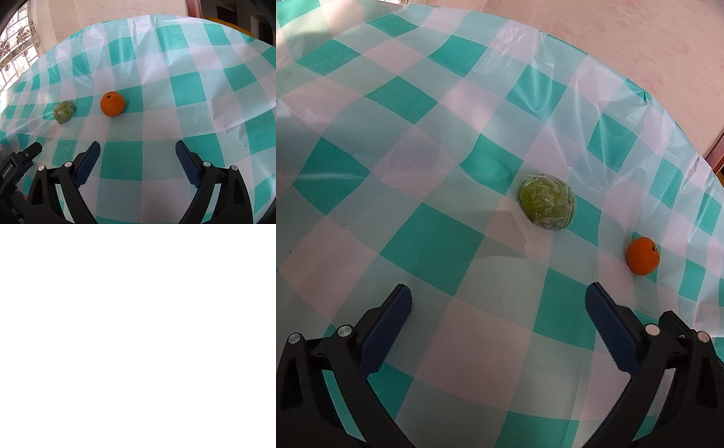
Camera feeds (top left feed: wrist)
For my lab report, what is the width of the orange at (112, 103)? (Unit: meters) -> About 0.044 meters across.
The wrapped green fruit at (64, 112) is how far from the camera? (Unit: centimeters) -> About 18.9 centimeters from the camera.
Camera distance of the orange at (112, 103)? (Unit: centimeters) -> Approximately 16.8 centimeters.
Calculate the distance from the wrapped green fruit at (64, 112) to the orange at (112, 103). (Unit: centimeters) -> I'd say 12.1 centimeters.
